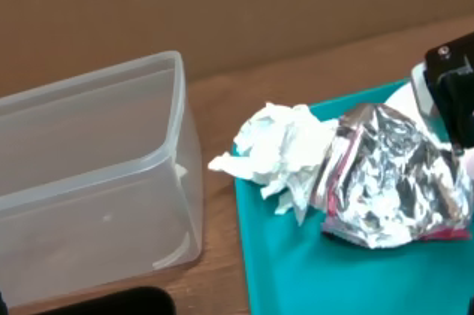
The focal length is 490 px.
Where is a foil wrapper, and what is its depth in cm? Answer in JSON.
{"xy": [394, 197], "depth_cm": 30.0}
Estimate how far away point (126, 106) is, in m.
0.446
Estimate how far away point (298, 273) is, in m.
0.308
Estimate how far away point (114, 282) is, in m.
0.344
